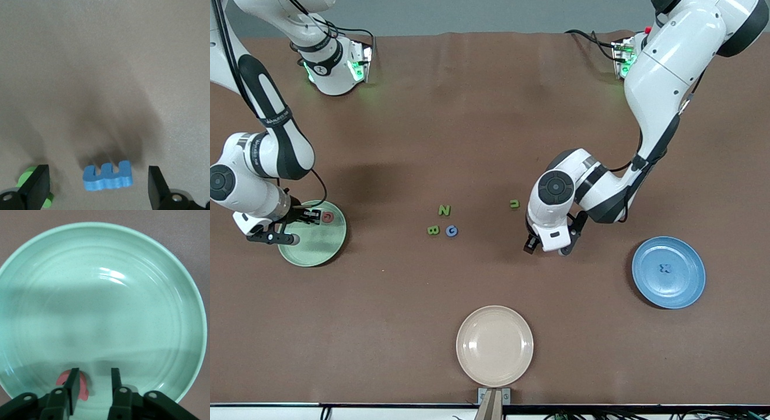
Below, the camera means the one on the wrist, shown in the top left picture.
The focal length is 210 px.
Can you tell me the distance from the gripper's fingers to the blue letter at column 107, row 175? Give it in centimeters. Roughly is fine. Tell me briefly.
Estimated at 2 cm.

